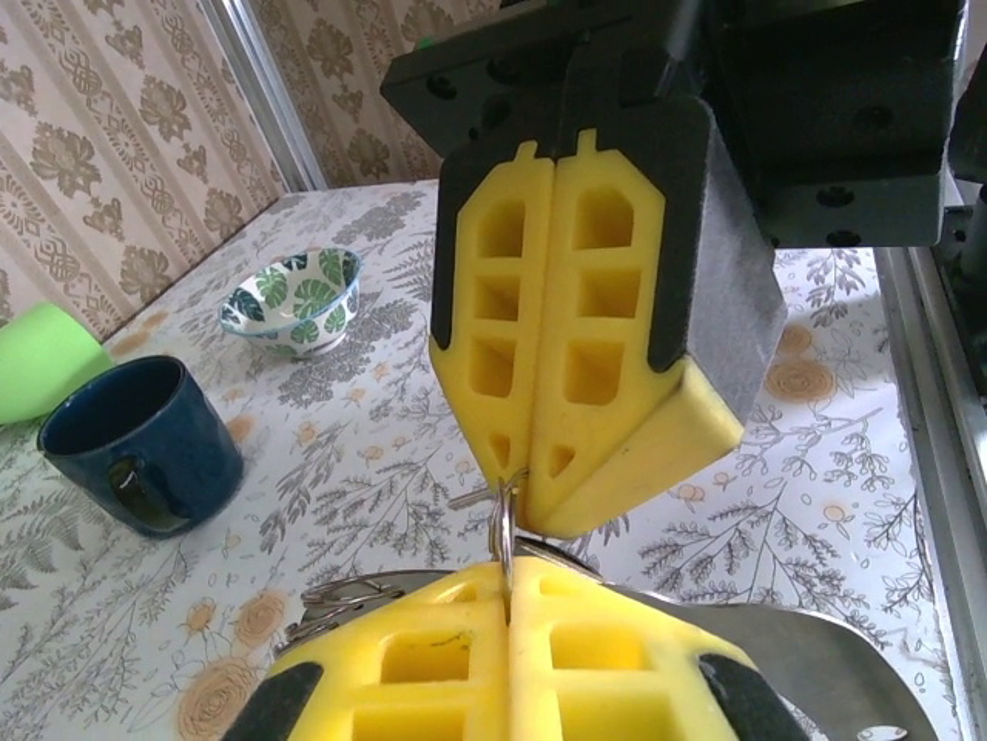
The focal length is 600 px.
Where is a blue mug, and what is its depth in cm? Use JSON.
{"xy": [139, 436], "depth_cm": 33.0}
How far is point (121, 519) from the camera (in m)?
0.366
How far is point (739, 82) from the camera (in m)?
0.103
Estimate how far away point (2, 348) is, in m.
0.495
